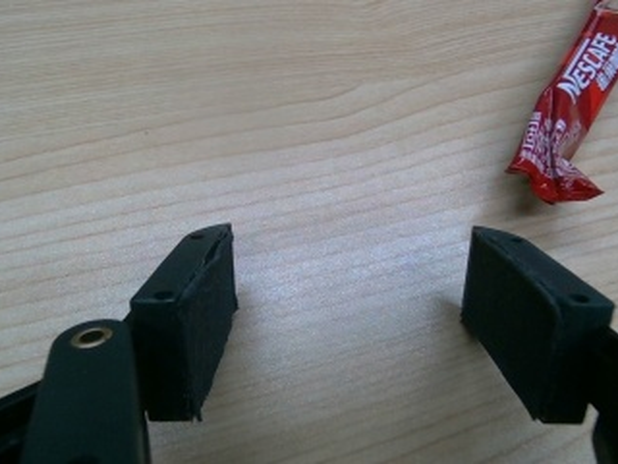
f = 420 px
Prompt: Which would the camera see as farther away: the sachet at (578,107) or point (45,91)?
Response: point (45,91)

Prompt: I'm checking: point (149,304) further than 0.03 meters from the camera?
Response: Yes.

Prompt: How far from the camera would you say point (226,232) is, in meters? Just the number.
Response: 0.091

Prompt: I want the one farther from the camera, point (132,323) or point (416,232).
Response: point (416,232)

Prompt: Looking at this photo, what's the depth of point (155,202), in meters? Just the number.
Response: 0.124

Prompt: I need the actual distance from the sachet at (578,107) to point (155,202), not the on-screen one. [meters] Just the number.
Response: 0.130

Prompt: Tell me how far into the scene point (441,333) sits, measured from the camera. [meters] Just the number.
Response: 0.106

